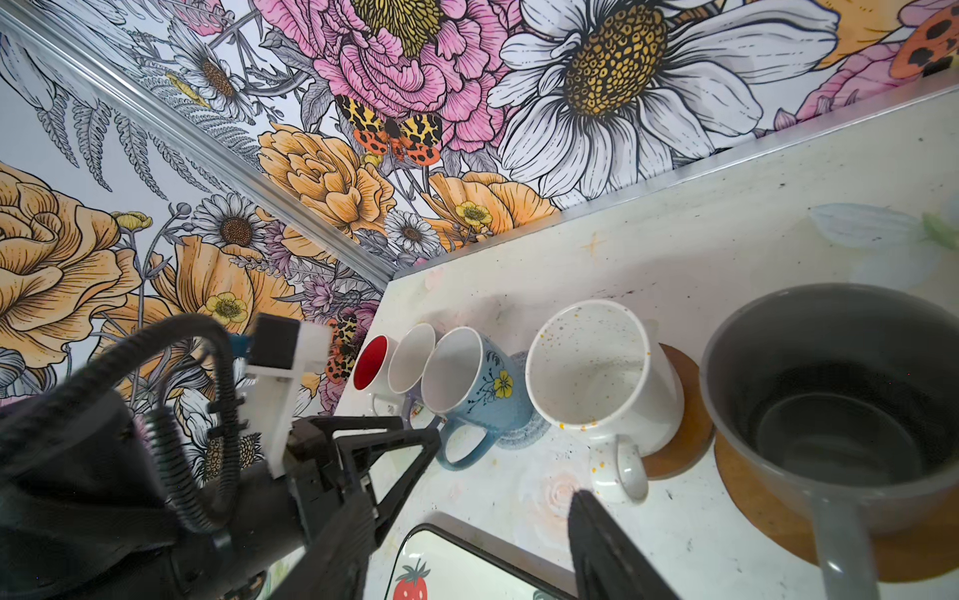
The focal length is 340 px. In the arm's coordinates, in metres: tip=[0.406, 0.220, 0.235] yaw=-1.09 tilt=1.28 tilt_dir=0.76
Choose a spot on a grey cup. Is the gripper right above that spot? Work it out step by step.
Grey cup: at (840, 405)
Spot straight below the gripper: (693, 572)
Error right in the image ≈ 0.113 m
Error up in the image ≈ 0.067 m
Image right, in the arm's axes = (cos(yaw), sin(yaw)) = (cos(-1.09), sin(-1.09)) = (0.462, -0.887)
Image up, in the arm's axes = (-sin(yaw), cos(yaw)) = (0.887, 0.462)
Move = error right * image right + error up * image up = 0.113 * (0.462, -0.887) + 0.067 * (0.887, 0.462) = (0.112, -0.069) m
New position = tip + move = (0.406, 0.220) + (0.112, -0.069) = (0.518, 0.151) m
Length of the move = sqrt(0.112^2 + (-0.069)^2) = 0.132 m
Lined up (within 0.02 m)? 0.132 >= 0.02, so no
